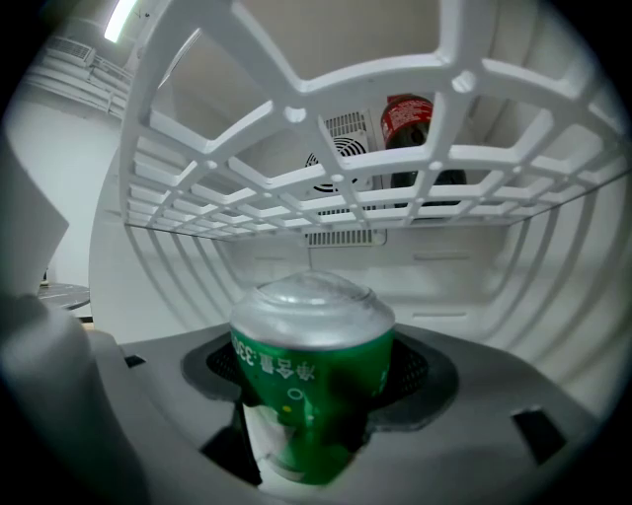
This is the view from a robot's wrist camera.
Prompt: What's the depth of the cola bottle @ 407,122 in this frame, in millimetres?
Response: Around 87 millimetres.

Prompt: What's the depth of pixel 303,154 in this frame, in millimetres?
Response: Around 193 millimetres.

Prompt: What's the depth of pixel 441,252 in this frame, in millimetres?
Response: Around 120 millimetres.

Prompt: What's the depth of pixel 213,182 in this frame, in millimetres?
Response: Around 193 millimetres.

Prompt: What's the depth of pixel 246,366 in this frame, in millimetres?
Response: Around 62 millimetres.

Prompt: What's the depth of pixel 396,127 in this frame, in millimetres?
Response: Around 95 millimetres.

